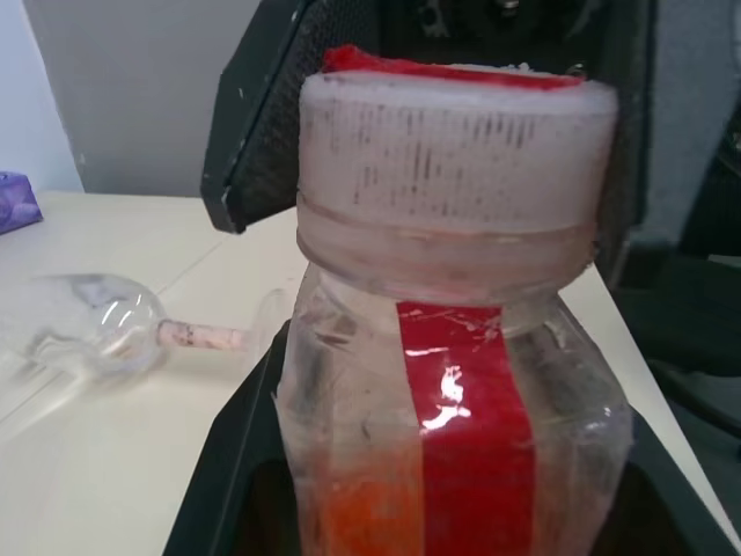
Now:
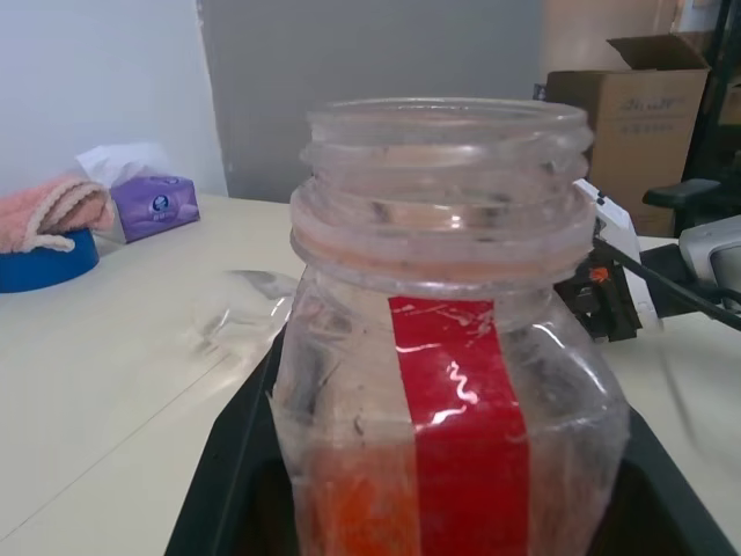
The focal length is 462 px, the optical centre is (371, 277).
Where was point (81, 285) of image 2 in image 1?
out of view
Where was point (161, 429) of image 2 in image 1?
out of view
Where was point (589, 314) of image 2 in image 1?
hidden
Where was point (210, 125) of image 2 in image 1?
[50, 112]
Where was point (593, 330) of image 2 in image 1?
hidden
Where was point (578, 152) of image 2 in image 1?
moved
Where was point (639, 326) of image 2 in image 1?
hidden
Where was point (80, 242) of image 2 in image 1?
out of view
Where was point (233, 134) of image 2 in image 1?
[80, 123]
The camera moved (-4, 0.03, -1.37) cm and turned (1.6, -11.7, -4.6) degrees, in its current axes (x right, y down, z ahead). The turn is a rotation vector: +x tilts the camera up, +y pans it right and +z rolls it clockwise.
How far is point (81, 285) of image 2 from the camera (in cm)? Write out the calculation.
Same point in image 1: out of view, so can't triangulate
Depth by eye ≈ 50.4 cm
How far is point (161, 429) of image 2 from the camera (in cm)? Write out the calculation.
Same point in image 1: out of view, so can't triangulate
Depth by eye ≈ 29.4 cm
